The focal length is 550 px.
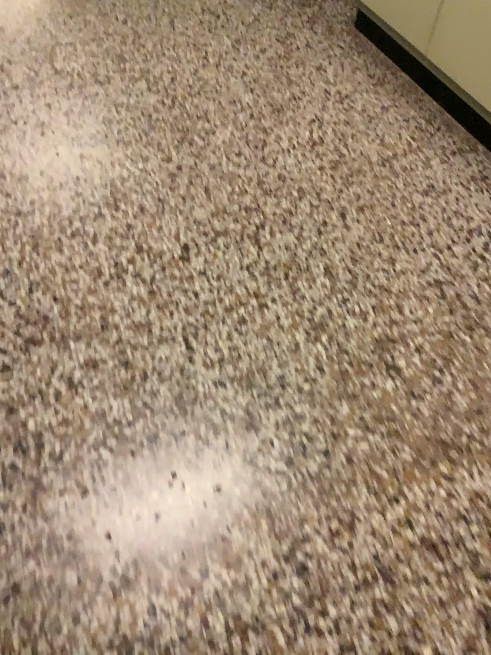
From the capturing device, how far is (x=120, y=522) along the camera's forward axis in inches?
45.8

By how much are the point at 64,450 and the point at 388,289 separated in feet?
3.31

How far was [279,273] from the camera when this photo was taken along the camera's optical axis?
165 cm

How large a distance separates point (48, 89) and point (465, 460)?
2064 millimetres

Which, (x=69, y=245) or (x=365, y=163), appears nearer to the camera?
(x=69, y=245)

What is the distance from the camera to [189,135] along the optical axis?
209 centimetres

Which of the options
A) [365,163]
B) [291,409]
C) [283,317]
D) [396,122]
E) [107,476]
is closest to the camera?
[107,476]

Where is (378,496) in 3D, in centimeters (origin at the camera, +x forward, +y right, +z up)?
(123, 30, -40)

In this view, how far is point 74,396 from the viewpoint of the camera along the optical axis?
4.41 feet

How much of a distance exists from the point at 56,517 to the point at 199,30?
2.33 m

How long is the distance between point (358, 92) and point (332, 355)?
1.43 meters

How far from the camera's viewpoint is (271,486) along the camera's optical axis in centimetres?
123

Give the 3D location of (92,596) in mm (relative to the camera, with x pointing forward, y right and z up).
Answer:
(1070, -298, -538)

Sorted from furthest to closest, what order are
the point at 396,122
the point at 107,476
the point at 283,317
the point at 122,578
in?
the point at 396,122 > the point at 283,317 > the point at 107,476 > the point at 122,578

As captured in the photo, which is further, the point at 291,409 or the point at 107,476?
the point at 291,409

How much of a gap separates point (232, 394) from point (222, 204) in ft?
2.42

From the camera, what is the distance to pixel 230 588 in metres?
1.09

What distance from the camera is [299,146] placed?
209cm

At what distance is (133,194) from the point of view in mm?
1845

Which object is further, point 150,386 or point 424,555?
point 150,386

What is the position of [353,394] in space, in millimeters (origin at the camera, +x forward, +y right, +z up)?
(1398, 277, -187)

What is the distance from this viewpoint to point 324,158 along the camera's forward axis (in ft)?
6.70

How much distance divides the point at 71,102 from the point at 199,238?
939 millimetres
